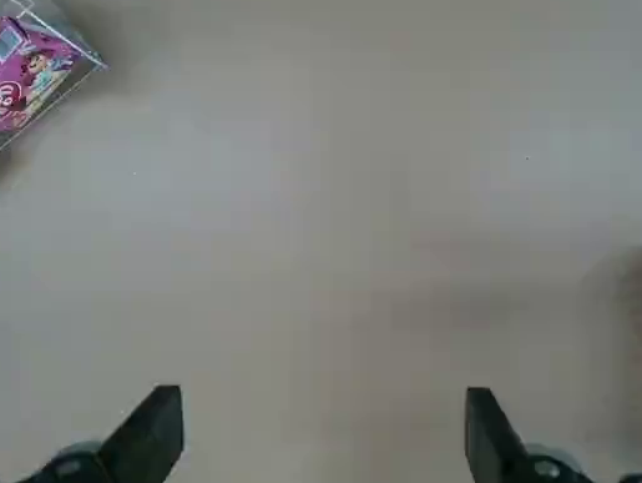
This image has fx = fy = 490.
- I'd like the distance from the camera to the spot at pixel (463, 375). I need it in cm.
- The spot at pixel (463, 375) has a depth from the camera of 64.3 centimeters.
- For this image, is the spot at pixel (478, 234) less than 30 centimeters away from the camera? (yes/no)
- no
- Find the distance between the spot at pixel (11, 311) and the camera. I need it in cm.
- In camera coordinates, the spot at pixel (11, 311) has a depth of 64.6 centimeters.
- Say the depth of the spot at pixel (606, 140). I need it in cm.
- The spot at pixel (606, 140) has a depth from the camera of 60.9 centimeters.
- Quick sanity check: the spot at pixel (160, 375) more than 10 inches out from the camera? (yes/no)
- yes
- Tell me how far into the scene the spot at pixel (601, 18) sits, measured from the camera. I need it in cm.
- The spot at pixel (601, 18) lies at roughly 59.4 centimeters from the camera.
